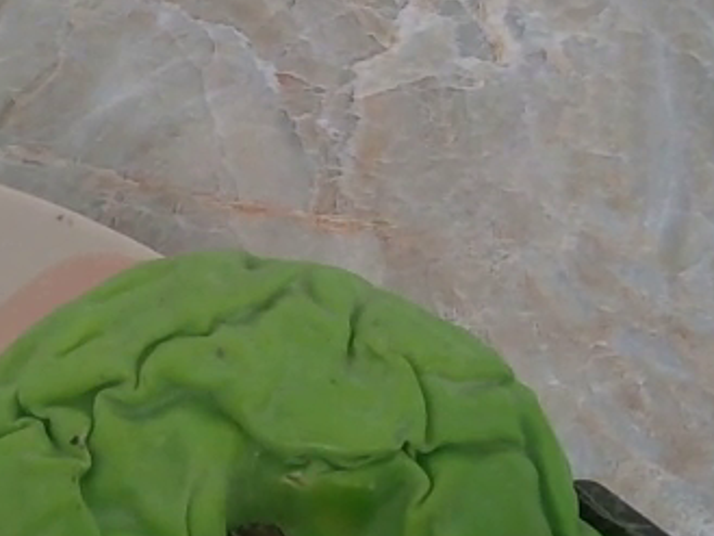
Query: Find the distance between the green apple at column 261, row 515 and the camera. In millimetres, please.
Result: 74
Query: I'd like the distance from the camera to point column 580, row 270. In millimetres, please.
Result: 159
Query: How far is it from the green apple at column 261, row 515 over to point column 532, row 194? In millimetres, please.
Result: 105
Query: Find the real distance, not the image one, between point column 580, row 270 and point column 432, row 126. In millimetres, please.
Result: 38
